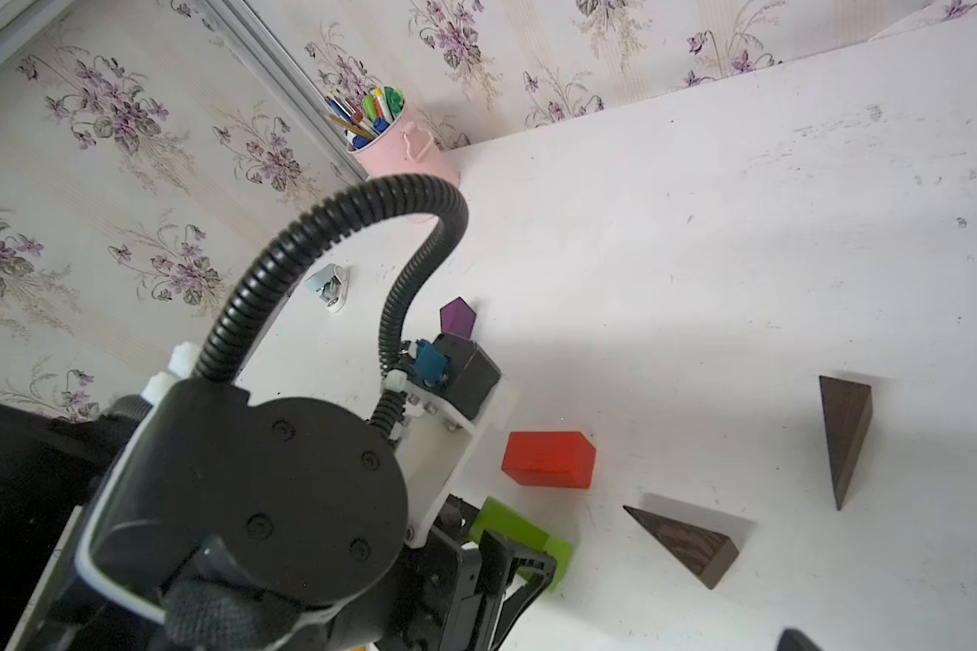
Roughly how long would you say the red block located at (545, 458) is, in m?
About 0.064 metres
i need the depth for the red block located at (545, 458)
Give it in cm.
About 34.7 centimetres
